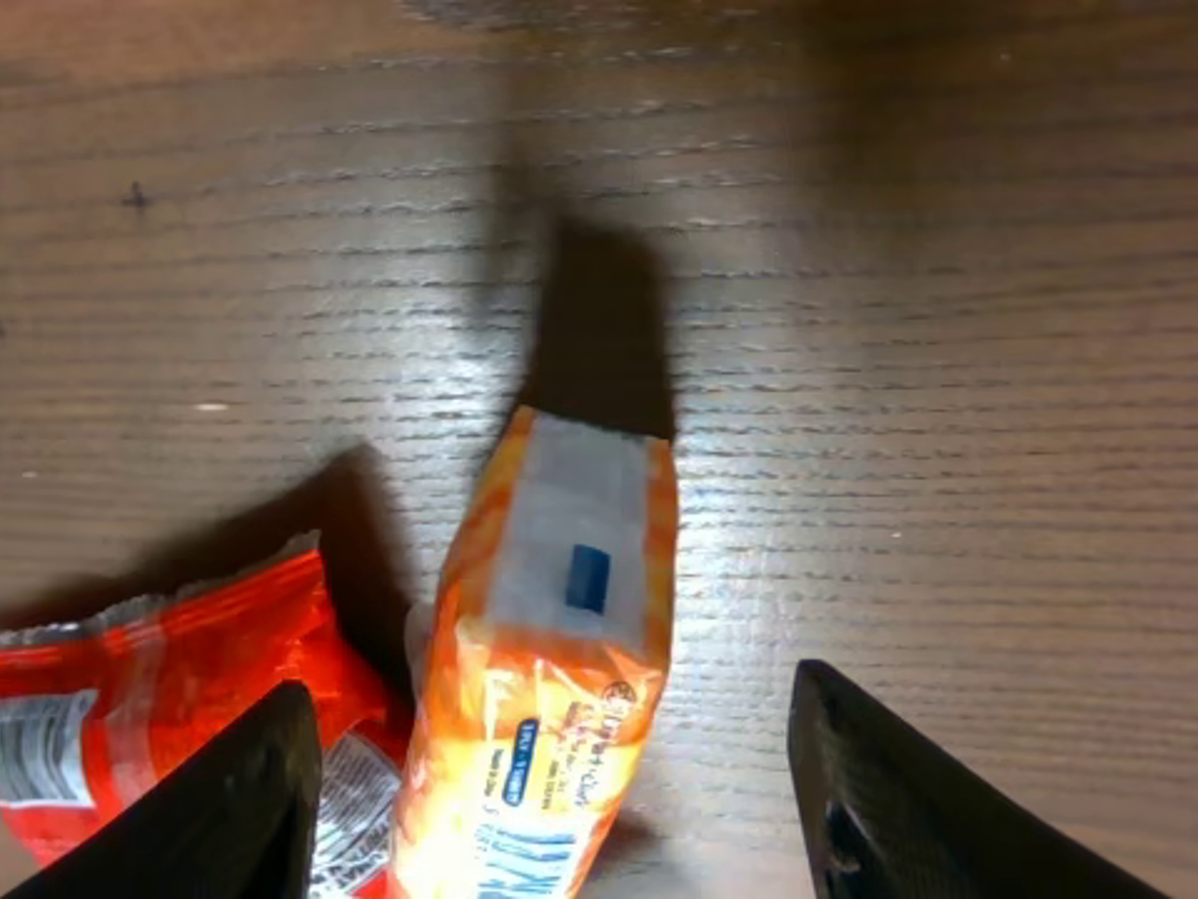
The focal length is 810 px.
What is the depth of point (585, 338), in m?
0.120
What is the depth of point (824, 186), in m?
0.104
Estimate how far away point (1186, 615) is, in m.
0.132
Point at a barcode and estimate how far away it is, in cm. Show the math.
Pixel: (23, 732)
Opposite edges: (31, 697), (31, 805)
Span in pixels = 805 − 697 = 108 px
True span ≈ 2.1 cm
Distance from the camera = focal length × true span ÷ span in pixels = 810 × 2.1 ÷ 108 = 15.8 cm
